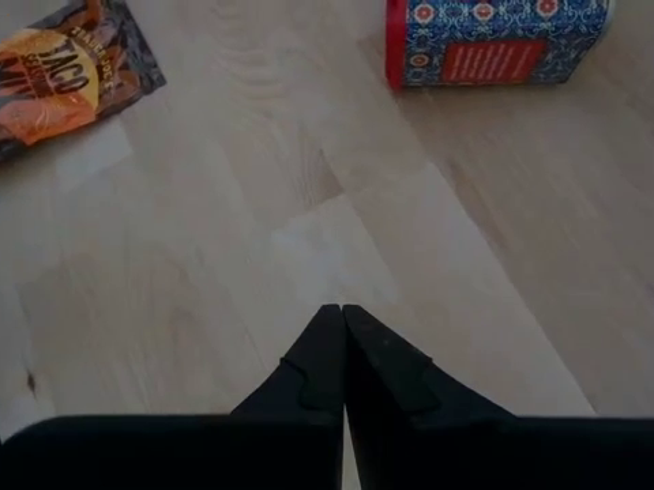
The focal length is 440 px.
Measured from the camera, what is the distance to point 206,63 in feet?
0.77

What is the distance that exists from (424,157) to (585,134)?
0.235ft

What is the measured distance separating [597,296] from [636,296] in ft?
0.05

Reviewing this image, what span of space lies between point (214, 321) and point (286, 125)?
4.07 inches

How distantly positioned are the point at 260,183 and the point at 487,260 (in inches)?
4.38

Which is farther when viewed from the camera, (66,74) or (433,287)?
(66,74)

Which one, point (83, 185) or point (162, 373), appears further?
point (83, 185)

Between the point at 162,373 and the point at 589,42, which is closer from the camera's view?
the point at 589,42

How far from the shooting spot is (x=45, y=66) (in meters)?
0.24

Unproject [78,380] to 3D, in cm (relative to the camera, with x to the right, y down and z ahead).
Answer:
(-12.1, 6.6, 20.6)

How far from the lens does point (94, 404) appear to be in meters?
0.20

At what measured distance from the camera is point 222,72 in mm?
234

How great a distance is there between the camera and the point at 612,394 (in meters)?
0.18

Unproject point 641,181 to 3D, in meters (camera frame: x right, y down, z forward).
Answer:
(0.136, -0.028, 0.201)

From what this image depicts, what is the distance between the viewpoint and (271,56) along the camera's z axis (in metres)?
0.23

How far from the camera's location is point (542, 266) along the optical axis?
197 mm

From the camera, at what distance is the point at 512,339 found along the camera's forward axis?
0.19 meters
